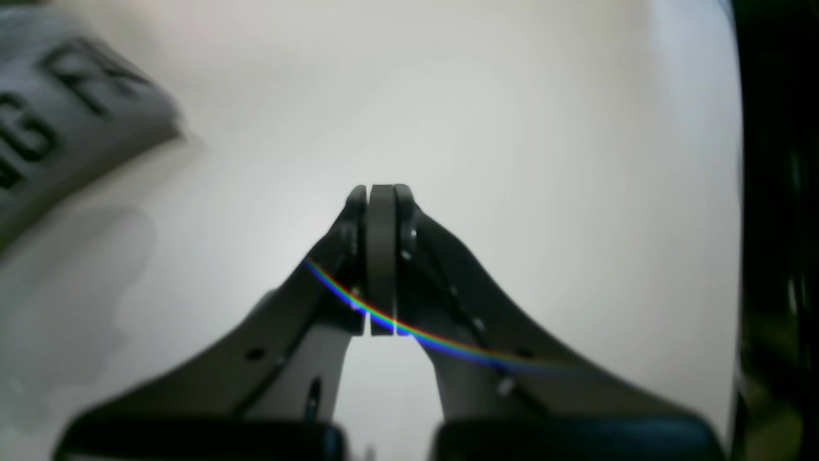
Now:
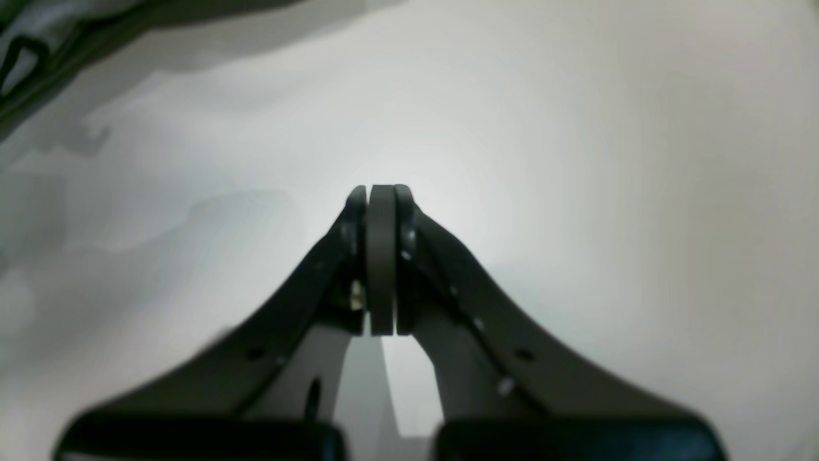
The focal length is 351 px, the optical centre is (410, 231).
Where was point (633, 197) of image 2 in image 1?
hidden
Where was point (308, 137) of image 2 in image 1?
[155, 223]
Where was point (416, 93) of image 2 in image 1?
[247, 180]
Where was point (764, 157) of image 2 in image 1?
[516, 199]
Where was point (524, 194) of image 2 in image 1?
hidden
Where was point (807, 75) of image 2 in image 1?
[545, 137]
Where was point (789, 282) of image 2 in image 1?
[538, 283]
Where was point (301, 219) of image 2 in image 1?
[154, 290]
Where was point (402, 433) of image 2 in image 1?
hidden
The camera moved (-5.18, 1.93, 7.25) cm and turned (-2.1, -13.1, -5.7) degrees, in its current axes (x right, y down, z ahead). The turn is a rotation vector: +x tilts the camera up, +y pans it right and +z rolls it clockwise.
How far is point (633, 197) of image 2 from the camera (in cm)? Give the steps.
Match in image 1: hidden, so can't triangulate
Estimated depth ≈ 19.5 cm
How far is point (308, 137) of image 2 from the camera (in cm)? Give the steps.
Match in image 1: (155, 223)
Lens distortion: small
Without the rotation = (155, 223) rotated by (2.1, 13.1, 5.7) degrees = (263, 193)
Parallax in y = 193 - 137 = 56 px
Pixels from centre = 193 - 231 = -38 px
Depth = (focal length · move down - pixels from centre · move ahead) / parallax = (351 · 1.93 - (-38) · 7.25) / 56 = (677.43 - (-275.5)) / 56 = 952.93 / 56 = 17.0 cm
